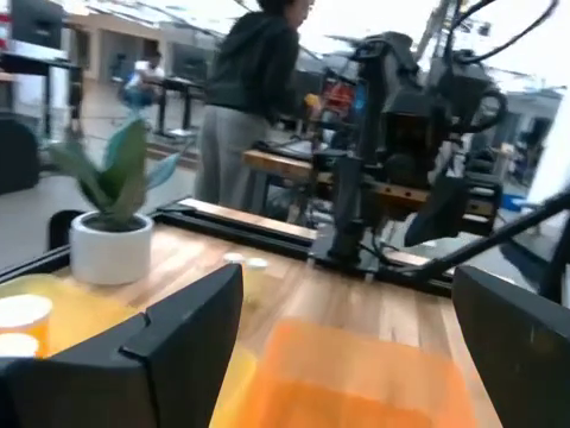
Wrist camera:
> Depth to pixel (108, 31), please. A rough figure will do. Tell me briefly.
It's 5268 mm away.
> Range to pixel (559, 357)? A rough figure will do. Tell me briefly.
About 62 mm from the camera.
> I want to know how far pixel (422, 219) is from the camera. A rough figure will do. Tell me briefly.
That's 343 mm.
